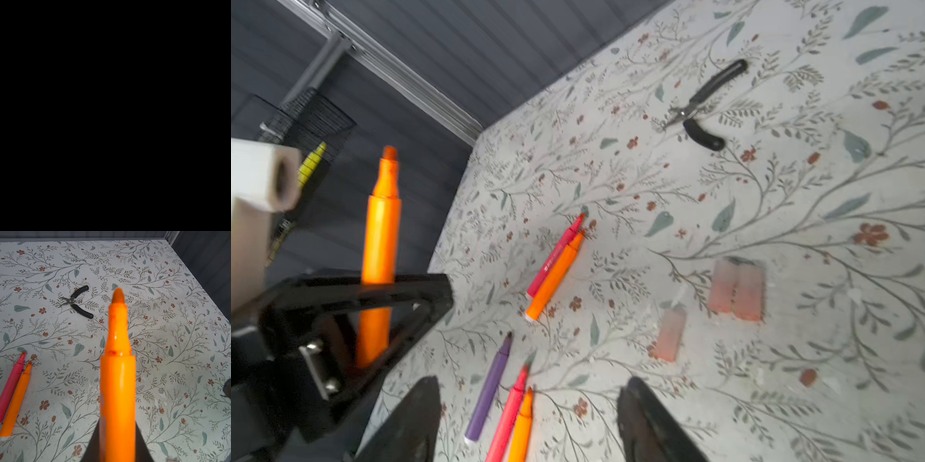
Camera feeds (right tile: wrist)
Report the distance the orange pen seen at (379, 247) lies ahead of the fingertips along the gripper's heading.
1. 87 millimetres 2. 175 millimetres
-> 1. 87 millimetres
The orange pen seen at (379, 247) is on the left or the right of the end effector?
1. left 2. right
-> 1. left
